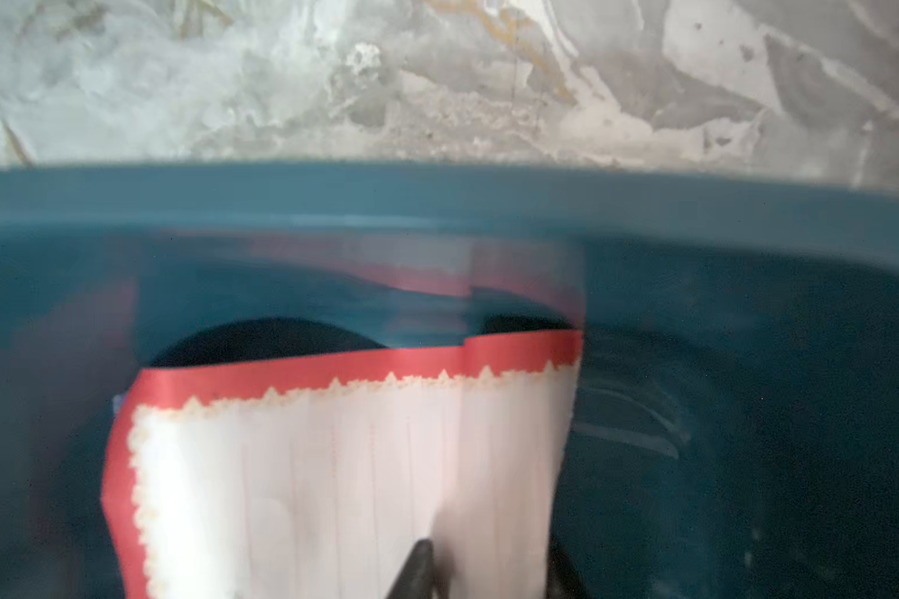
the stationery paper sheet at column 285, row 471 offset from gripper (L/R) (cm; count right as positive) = -4.7
